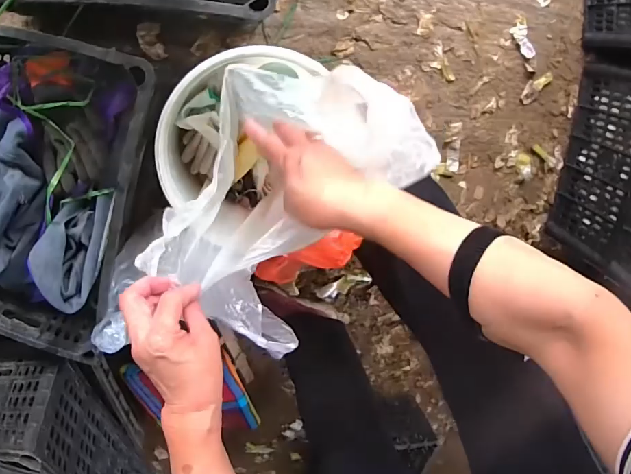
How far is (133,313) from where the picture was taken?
1.106 ft

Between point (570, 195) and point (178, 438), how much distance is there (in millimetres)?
926

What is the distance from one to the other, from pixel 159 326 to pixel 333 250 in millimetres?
304

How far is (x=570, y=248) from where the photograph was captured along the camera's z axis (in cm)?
87.3

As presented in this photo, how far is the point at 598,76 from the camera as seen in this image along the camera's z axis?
0.731 metres

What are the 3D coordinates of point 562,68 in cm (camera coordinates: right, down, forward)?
(55.1, -35.2, 76.0)

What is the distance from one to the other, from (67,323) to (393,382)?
3.048ft

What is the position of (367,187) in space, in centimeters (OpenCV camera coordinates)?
(4.5, -4.3, 36.3)

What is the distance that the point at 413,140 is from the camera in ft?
1.290

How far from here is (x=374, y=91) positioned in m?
0.355

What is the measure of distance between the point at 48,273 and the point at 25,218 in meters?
0.101

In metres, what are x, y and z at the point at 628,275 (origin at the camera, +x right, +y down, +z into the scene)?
(0.636, 0.098, 0.683)

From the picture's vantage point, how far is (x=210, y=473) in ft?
1.060

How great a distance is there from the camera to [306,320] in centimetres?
86.0

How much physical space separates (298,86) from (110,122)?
0.277 metres

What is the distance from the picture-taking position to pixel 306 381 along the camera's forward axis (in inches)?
28.89

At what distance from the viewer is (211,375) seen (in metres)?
0.347
